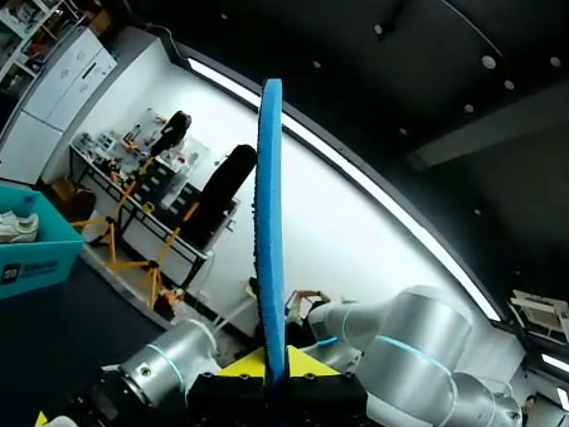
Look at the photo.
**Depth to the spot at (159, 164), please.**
8.7 feet

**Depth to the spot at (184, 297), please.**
9.8 feet

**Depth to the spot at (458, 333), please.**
0.8 feet

